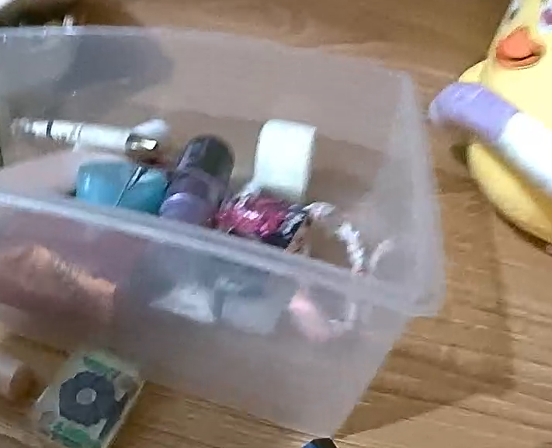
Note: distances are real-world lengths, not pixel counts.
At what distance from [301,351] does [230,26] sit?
29.5 centimetres

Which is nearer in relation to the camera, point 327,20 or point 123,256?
point 123,256

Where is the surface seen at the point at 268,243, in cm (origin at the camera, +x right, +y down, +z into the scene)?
(-0.3, 0.7, 18.5)

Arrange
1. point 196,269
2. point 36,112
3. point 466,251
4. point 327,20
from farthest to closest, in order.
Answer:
point 327,20 > point 36,112 > point 466,251 > point 196,269

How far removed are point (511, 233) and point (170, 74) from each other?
0.216 meters

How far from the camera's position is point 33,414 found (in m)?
0.129

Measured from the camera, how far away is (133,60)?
247 mm

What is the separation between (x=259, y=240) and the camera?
0.611 feet

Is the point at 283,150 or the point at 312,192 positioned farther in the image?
the point at 312,192

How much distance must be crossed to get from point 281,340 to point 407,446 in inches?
2.80

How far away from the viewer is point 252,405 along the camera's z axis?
0.489 feet

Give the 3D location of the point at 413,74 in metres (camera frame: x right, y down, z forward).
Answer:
(0.111, -0.117, 0.353)

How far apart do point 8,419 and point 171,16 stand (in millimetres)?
318

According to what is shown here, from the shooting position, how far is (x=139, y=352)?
0.477 ft

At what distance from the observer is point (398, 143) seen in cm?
21.3

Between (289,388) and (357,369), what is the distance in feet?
0.077

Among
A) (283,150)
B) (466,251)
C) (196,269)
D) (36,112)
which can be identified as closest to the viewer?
(196,269)

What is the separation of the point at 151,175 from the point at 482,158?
0.177 m

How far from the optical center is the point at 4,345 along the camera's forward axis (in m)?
0.159

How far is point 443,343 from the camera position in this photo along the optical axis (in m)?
0.194

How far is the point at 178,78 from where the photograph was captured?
251mm

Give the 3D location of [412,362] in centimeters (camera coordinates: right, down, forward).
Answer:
(5.7, 5.2, 18.4)

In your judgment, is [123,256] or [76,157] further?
[76,157]
